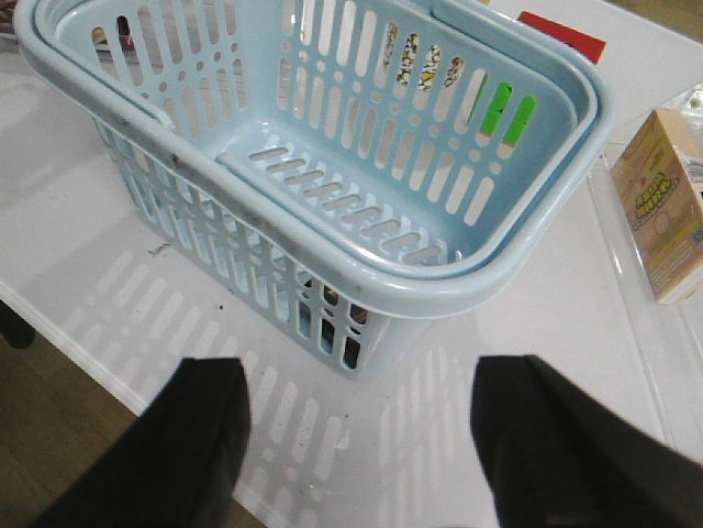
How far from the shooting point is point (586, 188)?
544 mm

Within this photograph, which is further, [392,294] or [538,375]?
[392,294]

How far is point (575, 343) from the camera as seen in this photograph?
0.437m

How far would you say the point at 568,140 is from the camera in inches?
11.58

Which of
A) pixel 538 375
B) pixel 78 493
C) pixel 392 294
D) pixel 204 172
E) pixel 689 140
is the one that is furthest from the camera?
pixel 689 140

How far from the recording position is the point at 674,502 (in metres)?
0.065

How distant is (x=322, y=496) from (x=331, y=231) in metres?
0.201

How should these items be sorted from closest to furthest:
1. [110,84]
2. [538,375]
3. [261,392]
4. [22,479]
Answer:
[538,375] < [110,84] < [261,392] < [22,479]

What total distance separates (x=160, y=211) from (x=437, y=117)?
0.220 m

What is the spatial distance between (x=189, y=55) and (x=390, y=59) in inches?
6.10

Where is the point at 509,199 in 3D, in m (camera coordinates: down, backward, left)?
(-0.038, -0.398, -0.118)

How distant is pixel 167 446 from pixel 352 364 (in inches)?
11.79

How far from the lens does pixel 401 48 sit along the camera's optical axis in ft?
1.299

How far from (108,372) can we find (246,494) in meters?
0.129

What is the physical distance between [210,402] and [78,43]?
0.313 metres

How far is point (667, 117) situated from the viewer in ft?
1.583

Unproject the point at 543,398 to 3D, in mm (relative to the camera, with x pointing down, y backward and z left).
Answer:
(26, -96, -35)

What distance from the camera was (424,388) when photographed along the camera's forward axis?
39.9cm

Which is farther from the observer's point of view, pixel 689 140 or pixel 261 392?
pixel 689 140

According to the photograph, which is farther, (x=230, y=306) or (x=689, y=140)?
(x=689, y=140)

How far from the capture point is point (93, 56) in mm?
343

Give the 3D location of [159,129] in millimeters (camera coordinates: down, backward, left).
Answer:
(-58, -260, 90)

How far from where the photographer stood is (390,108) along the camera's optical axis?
435 millimetres
